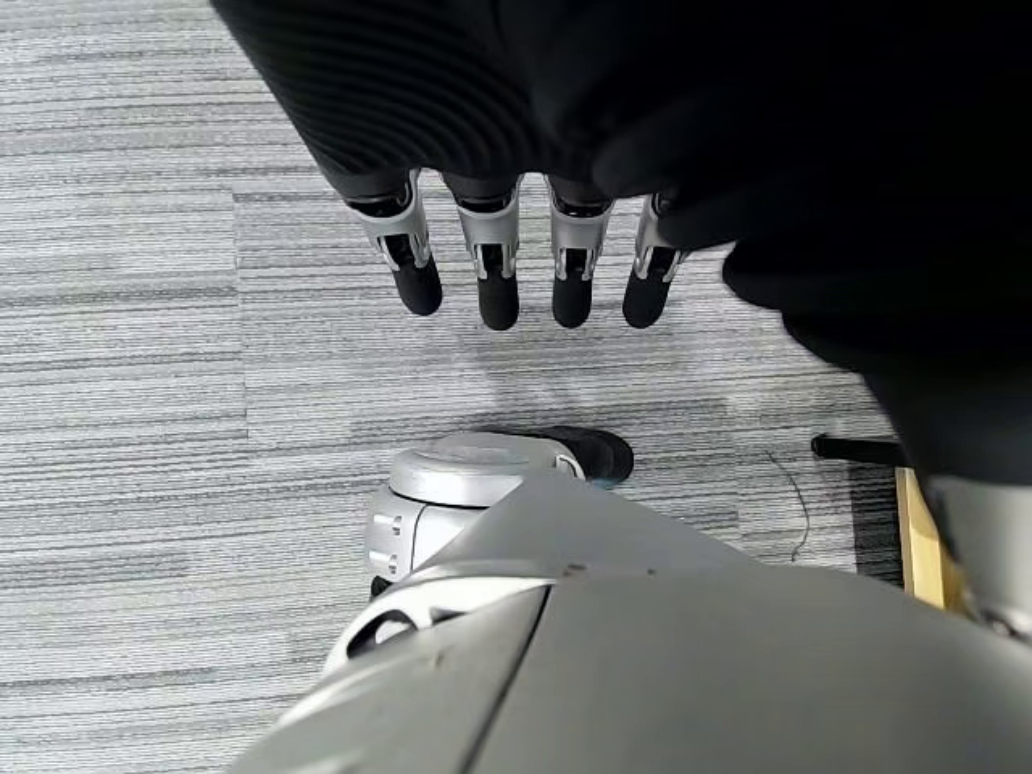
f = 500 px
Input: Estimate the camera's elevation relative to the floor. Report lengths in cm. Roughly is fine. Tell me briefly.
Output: The camera is 56 centimeters above the floor.
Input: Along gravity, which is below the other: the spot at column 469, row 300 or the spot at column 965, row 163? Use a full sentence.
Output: Of the spot at column 469, row 300 and the spot at column 965, row 163, the spot at column 469, row 300 is lower.
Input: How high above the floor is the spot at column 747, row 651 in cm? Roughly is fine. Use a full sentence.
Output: Relative to the floor, the height of the spot at column 747, row 651 is 47 centimeters.
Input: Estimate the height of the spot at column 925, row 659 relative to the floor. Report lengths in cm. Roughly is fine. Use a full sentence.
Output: Measured up from the floor, the spot at column 925, row 659 is at 48 centimeters.
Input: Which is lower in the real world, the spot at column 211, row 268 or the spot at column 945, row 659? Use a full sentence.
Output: The one that's lower is the spot at column 211, row 268.
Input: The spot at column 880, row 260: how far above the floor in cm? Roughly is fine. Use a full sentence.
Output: Relative to the floor, the height of the spot at column 880, row 260 is 50 centimeters.
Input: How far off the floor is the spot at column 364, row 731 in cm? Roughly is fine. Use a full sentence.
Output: Measured up from the floor, the spot at column 364, row 731 is at 48 centimeters.
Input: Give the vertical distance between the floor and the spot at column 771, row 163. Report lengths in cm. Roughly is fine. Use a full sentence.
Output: Measured up from the floor, the spot at column 771, row 163 is at 50 centimeters.
